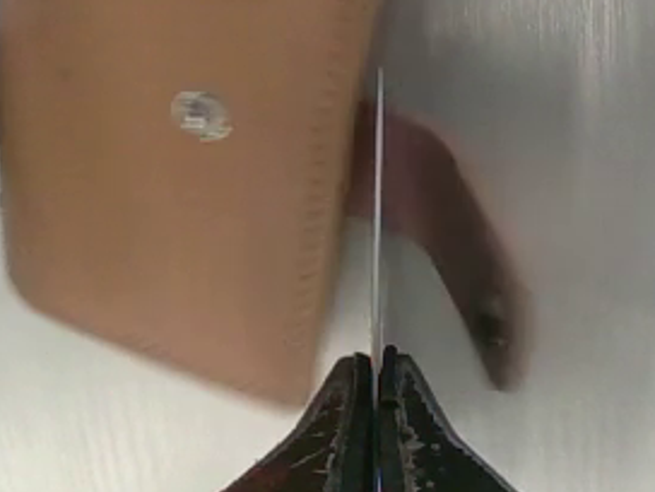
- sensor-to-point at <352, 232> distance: 6.9 in
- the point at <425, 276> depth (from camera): 6.8 in
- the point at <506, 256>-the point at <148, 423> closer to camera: the point at <506, 256>
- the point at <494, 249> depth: 6.4 in
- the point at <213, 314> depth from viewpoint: 6.8 in
